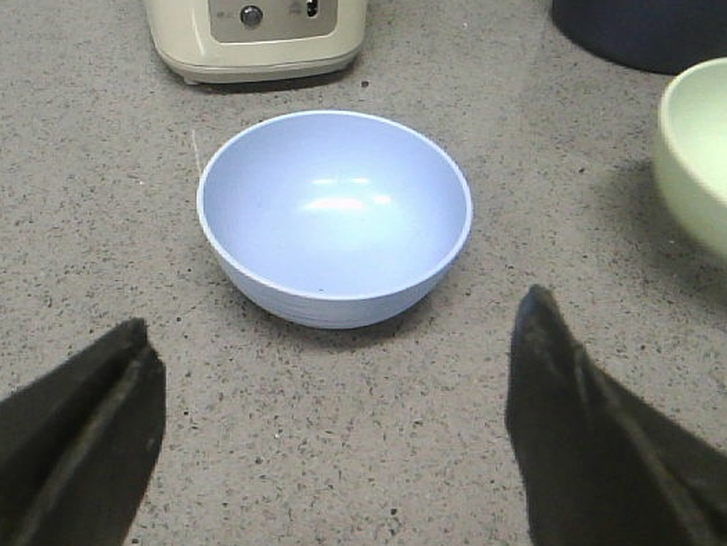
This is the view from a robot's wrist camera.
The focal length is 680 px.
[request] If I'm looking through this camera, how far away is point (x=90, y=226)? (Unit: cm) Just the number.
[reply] 37.9
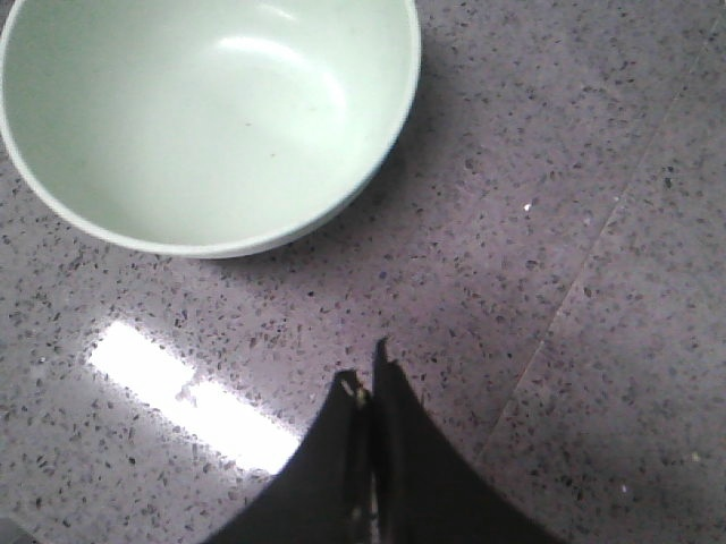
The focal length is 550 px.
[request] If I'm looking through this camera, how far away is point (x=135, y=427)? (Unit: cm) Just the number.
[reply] 19.6
